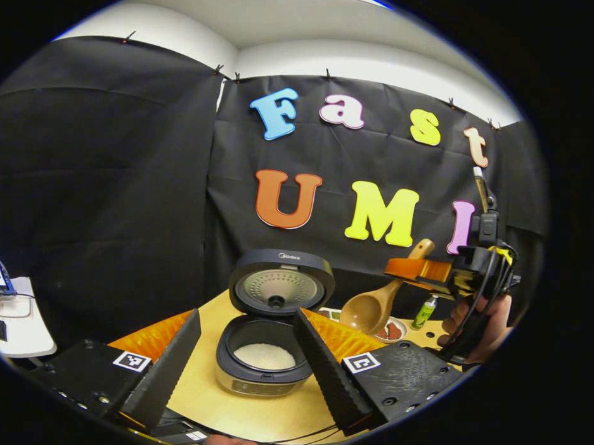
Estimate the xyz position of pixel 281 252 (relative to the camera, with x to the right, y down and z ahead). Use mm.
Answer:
(-27, 60, 349)

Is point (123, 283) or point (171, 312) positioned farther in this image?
point (171, 312)

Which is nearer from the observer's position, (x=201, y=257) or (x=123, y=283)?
(x=123, y=283)

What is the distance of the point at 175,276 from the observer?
81.5cm

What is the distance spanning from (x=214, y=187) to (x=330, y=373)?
3.273ft

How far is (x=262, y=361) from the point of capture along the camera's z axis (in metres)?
0.389

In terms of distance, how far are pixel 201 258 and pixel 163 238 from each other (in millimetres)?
273

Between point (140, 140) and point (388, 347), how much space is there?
34.96 inches

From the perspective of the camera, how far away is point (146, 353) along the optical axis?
0.193 feet

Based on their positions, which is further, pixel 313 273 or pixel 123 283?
pixel 123 283

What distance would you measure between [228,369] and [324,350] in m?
0.323

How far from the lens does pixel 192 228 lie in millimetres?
874

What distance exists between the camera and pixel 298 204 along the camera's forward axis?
0.919m

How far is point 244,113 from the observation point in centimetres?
90.3

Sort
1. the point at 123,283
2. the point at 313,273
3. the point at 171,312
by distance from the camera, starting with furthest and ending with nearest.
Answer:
1. the point at 171,312
2. the point at 123,283
3. the point at 313,273

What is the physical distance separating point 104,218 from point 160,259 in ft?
1.111

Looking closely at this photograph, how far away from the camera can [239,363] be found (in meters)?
0.286

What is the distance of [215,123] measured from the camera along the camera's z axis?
0.889 meters

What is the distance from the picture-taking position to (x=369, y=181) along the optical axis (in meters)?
0.875

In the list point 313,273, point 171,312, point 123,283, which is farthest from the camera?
point 171,312

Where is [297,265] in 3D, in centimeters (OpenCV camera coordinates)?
(0.2, 8.2, 33.4)

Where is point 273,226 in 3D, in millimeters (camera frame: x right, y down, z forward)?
(-108, 20, 933)

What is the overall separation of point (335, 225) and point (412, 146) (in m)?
0.600
